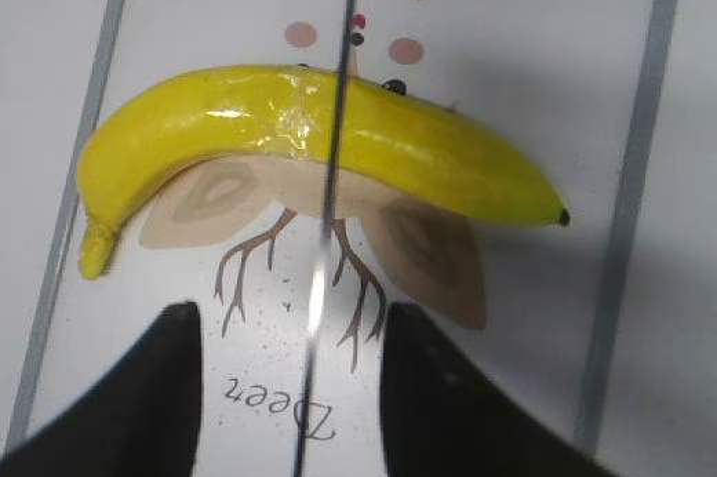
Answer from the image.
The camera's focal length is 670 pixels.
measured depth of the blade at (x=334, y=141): 0.25 m
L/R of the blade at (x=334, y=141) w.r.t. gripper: Right
